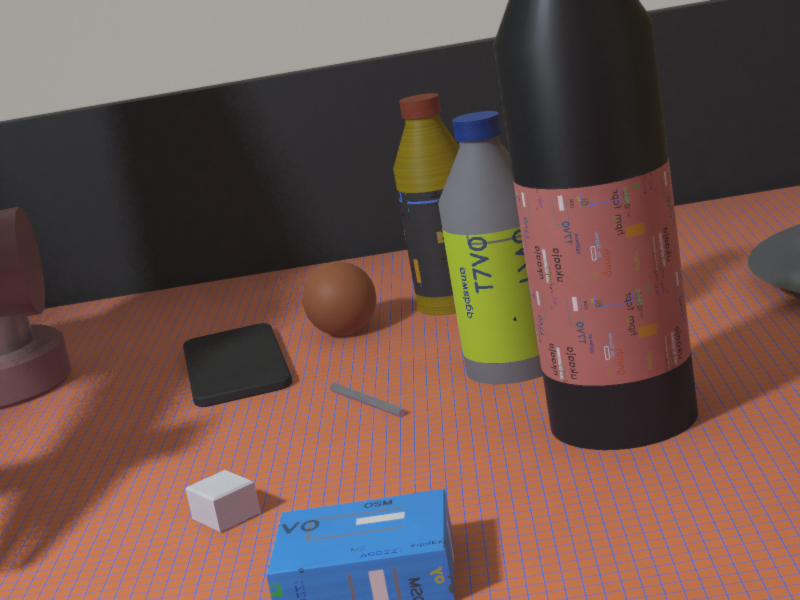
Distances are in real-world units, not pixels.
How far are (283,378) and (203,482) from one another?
0.199 meters

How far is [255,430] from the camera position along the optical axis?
0.941 metres

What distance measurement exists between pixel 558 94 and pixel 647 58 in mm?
54

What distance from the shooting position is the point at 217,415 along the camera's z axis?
98.0cm

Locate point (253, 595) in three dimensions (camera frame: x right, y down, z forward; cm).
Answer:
(-7.4, 14.9, 72.3)

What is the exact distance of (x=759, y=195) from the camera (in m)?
1.284

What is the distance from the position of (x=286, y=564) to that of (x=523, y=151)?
261mm

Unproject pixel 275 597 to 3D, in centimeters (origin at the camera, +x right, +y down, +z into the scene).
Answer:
(-5.9, 14.2, 68.3)

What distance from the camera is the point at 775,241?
3.591ft

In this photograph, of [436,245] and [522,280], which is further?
[436,245]

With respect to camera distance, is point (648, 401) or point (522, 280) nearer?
point (648, 401)

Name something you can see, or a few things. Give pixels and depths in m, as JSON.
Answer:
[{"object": "ball", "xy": [339, 298], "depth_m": 1.069}, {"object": "phone", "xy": [235, 365], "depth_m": 1.051}]

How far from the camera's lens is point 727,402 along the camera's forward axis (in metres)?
0.853

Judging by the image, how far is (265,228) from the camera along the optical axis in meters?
1.320

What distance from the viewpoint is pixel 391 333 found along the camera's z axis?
108.7cm

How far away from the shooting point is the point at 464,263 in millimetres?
928

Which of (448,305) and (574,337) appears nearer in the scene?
(574,337)

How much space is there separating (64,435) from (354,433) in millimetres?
222
